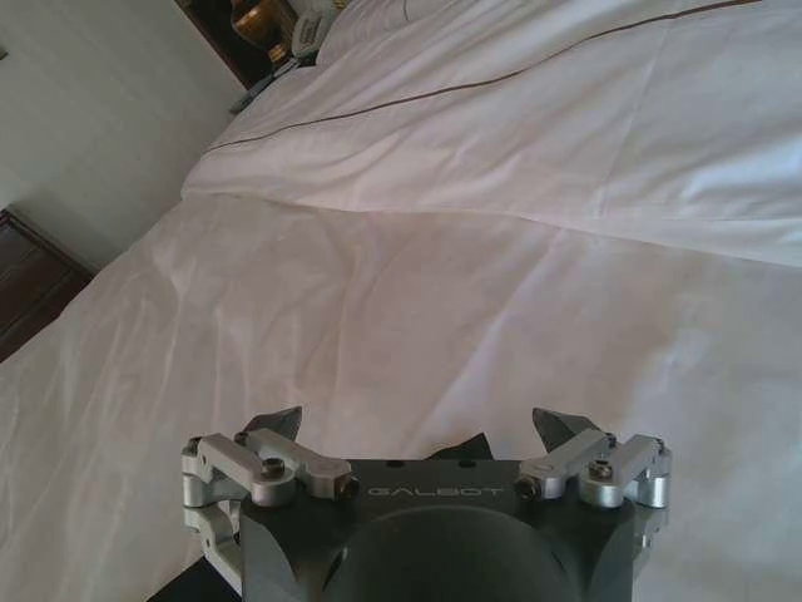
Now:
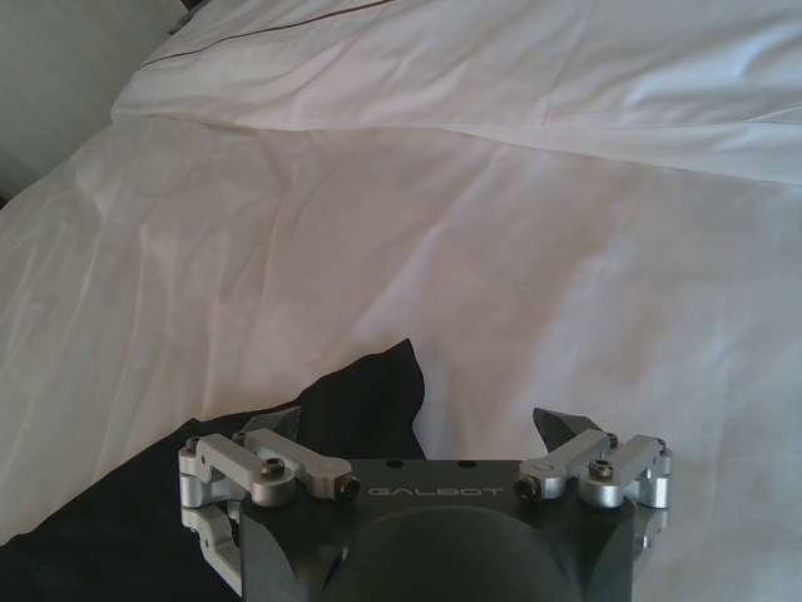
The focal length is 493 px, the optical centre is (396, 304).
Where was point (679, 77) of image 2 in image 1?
[736, 171]
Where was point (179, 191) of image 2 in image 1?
[250, 271]
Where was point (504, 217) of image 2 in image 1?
[568, 306]
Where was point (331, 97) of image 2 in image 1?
[389, 182]
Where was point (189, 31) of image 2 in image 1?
[252, 117]
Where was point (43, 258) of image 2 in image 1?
[127, 336]
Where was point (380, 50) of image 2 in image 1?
[435, 141]
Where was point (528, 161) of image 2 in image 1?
[587, 247]
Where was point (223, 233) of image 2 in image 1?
[294, 316]
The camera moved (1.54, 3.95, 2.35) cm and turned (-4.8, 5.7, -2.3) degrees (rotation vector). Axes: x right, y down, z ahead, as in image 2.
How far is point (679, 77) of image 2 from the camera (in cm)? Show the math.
Match in image 1: (736, 171)
Lens distortion: small
With the camera's turn undone = (736, 171) rotated by (4.8, -5.7, 2.3) degrees = (681, 148)
Parallax in y = 148 - 77 = 71 px
Pixels from centre = 148 - 304 = -156 px
Depth = (focal length * move down - pixels from centre * move ahead) / parallax = (493 * 3.95 - (-156) * 2.35) / 71 = (1947.35 - (-366.6)) / 71 = 2313.95 / 71 = 32.6 cm
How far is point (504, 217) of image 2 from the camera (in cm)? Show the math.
Match in image 1: (568, 306)
Lens distortion: small
With the camera's turn undone = (568, 306) rotated by (4.8, -5.7, 2.3) degrees = (516, 271)
Parallax in y = 271 - 217 = 54 px
Pixels from centre = 271 - 304 = -33 px
Depth = (focal length * move down - pixels from centre * move ahead) / parallax = (493 * 3.95 - (-33) * 2.35) / 54 = (1947.35 - (-77.55)) / 54 = 2024.9 / 54 = 37.5 cm
